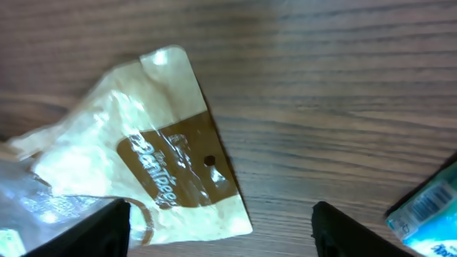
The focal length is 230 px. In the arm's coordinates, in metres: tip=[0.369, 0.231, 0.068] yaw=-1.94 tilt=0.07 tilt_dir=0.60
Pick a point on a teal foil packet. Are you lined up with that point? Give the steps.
Teal foil packet: pixel (423, 221)
Spot straight below the gripper: (232, 138)
Offset right in the picture ~ 0.130 m
Offset up in the picture ~ -0.050 m
Picture right, in the arm's axes = (cos(yaw), sin(yaw)) = (cos(-1.94), sin(-1.94)) = (-0.361, -0.933)
Picture up, in the arm's axes = (-sin(yaw), cos(yaw)) = (0.933, -0.361)
Move = offset right * picture right + offset up * picture up = 0.130 * (-0.361, -0.933) + (-0.050) * (0.933, -0.361) = (-0.094, -0.103) m
New position = tip + move = (0.369, 0.231) + (-0.094, -0.103) = (0.275, 0.128) m
Distance to move = sqrt((-0.094)**2 + (-0.103)**2) = 0.139 m
Lined up (within 0.02 m)? 0.139 >= 0.02, so no
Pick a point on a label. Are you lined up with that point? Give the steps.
Label: pixel (166, 154)
Spot straight below the gripper: (232, 138)
Offset right in the picture ~ -0.045 m
Offset up in the picture ~ -0.008 m
Picture right, in the arm's axes = (cos(yaw), sin(yaw)) = (cos(-1.94), sin(-1.94)) = (-0.361, -0.933)
Picture up, in the arm's axes = (-sin(yaw), cos(yaw)) = (0.933, -0.361)
Move = offset right * picture right + offset up * picture up = -0.045 * (-0.361, -0.933) + (-0.008) * (0.933, -0.361) = (0.009, 0.045) m
New position = tip + move = (0.369, 0.231) + (0.009, 0.045) = (0.378, 0.276) m
Distance to move = sqrt(0.009**2 + 0.045**2) = 0.046 m
Lined up (within 0.02 m)? 0.046 >= 0.02, so no
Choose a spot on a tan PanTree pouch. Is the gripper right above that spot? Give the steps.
Tan PanTree pouch: pixel (132, 148)
Spot straight below the gripper: (232, 138)
Offset right in the picture ~ -0.065 m
Offset up in the picture ~ -0.001 m
Picture right, in the arm's axes = (cos(yaw), sin(yaw)) = (cos(-1.94), sin(-1.94)) = (-0.361, -0.933)
Picture up, in the arm's axes = (-sin(yaw), cos(yaw)) = (0.933, -0.361)
Move = offset right * picture right + offset up * picture up = -0.065 * (-0.361, -0.933) + (-0.001) * (0.933, -0.361) = (0.023, 0.061) m
New position = tip + move = (0.369, 0.231) + (0.023, 0.061) = (0.392, 0.292) m
Distance to move = sqrt(0.023**2 + 0.061**2) = 0.065 m
Lined up (within 0.02 m)? 0.065 >= 0.02, so no
